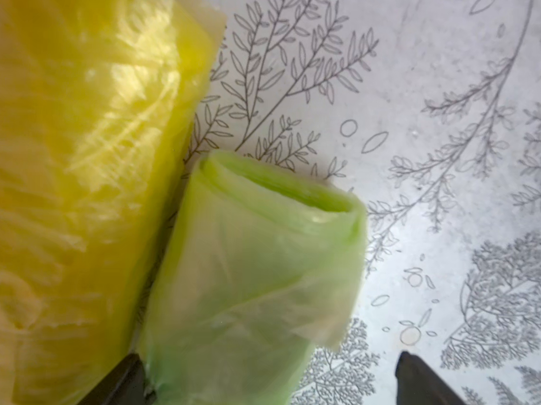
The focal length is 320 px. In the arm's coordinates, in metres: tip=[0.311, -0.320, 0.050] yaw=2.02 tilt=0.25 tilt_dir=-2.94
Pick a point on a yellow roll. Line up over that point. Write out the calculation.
Yellow roll: pixel (52, 135)
Where the gripper would land: (271, 295)
Error right in the image ≈ -0.051 m
Error up in the image ≈ 0.065 m
Image right, in the arm's axes = (cos(yaw), sin(yaw)) = (cos(2.02), sin(2.02)) = (-0.434, 0.901)
Image up, in the arm's axes = (-sin(yaw), cos(yaw)) = (-0.901, -0.434)
Move = error right × image right + error up × image up = -0.051 × (-0.434, 0.901) + 0.065 × (-0.901, -0.434) = (-0.036, -0.074) m
Target = tip + move = (0.311, -0.320) + (-0.036, -0.074) = (0.275, -0.394) m
Length of the move = √((-0.036)² + (-0.074)²) = 0.082 m
Lined up to begin with (within 0.02 m)? 0.082 ≥ 0.02, so no
